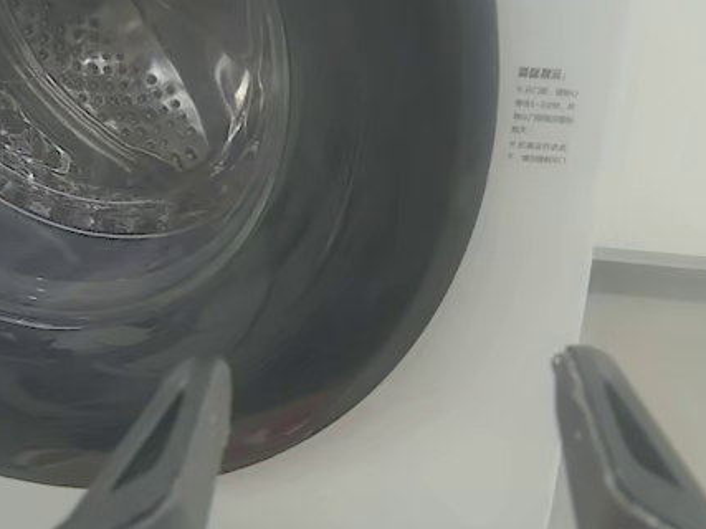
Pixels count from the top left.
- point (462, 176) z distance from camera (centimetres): 34.6
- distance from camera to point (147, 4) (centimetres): 42.4
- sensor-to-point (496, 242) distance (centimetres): 40.3
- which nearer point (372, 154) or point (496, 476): point (372, 154)
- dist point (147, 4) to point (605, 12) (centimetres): 22.6
